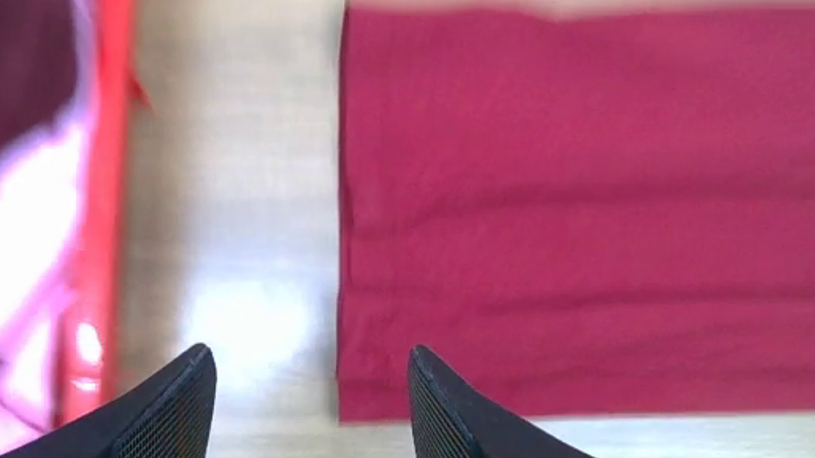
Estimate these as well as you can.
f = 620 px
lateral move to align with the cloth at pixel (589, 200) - Right 5.9 in.
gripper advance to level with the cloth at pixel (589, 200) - 7.1 in.
